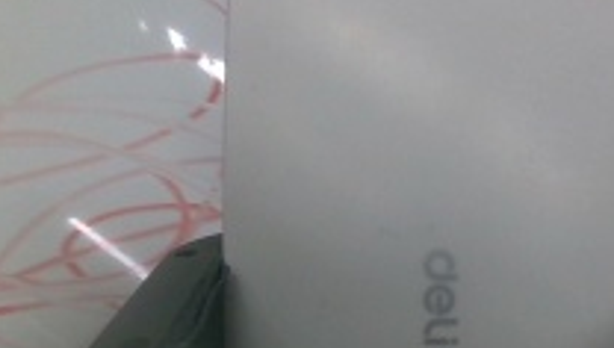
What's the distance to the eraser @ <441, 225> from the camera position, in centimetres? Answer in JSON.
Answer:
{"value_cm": 8}
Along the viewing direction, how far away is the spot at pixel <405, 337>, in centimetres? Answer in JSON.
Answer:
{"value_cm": 8}
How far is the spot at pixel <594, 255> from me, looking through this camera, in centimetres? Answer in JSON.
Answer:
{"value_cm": 8}
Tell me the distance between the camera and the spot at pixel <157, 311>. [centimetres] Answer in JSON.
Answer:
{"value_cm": 8}
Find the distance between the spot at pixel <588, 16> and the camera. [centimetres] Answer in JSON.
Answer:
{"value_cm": 8}
